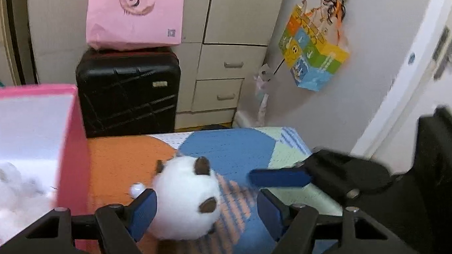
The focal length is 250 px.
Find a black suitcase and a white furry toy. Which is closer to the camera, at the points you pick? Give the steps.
Black suitcase: at (128, 90), depth ≈ 77.5 cm
White furry toy: at (184, 183), depth ≈ 21.3 cm
Depths: 21.3 < 77.5
Closer to the camera: white furry toy
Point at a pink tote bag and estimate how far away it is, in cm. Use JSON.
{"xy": [135, 9], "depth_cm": 69.6}
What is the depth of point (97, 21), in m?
0.669
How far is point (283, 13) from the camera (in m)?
1.002
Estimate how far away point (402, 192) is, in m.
0.138
